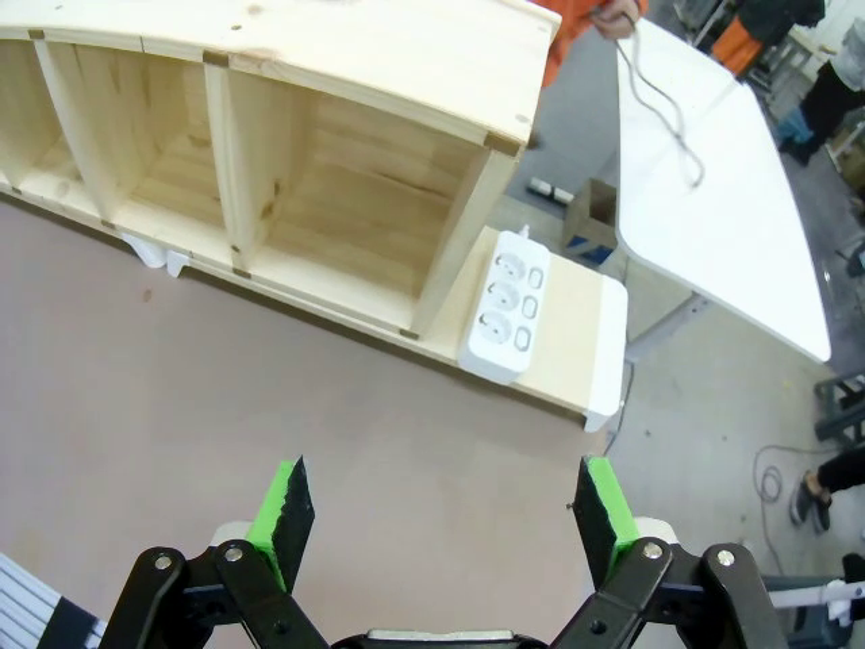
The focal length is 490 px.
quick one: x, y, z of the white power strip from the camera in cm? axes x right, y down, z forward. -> (7.7, -3.9, 52.1)
